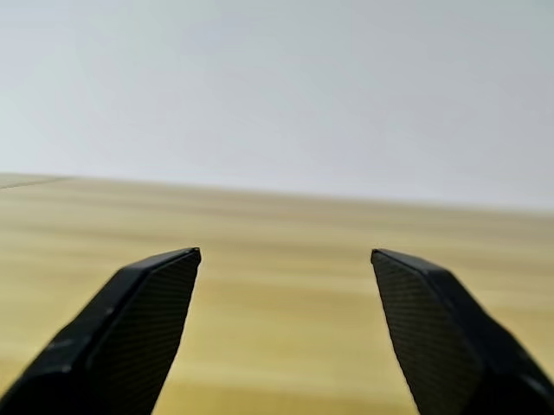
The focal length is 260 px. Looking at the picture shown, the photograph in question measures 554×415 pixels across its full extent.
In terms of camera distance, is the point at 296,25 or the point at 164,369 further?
the point at 296,25

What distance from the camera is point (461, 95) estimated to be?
48.4 cm

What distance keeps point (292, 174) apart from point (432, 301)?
1.613 feet

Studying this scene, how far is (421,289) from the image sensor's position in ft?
0.223

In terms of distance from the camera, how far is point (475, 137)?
50.5 centimetres

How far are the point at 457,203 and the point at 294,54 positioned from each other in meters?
0.441

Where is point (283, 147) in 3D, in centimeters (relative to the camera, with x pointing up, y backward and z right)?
(15.5, -52.2, 0.5)

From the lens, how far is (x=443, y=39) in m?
0.460

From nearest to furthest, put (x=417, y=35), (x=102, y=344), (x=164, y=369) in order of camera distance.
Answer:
(x=102, y=344) < (x=164, y=369) < (x=417, y=35)

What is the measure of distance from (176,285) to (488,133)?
0.631 metres

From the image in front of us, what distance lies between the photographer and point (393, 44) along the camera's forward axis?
464mm

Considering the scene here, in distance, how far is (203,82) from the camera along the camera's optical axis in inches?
19.36

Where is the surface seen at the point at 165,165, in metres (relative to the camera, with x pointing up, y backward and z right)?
(0.124, -0.546, -0.240)

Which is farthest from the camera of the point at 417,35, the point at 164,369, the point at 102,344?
the point at 417,35

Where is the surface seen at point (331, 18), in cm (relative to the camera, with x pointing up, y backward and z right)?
(35.9, -45.5, 8.8)

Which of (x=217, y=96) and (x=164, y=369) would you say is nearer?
(x=164, y=369)

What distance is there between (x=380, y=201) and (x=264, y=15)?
407 millimetres

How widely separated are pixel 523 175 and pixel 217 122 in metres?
0.619

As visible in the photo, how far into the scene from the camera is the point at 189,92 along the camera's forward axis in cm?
49.8

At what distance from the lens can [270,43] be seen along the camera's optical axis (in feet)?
1.537

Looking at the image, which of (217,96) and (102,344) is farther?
(217,96)

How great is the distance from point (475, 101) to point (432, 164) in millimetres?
130

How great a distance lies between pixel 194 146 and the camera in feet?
1.737
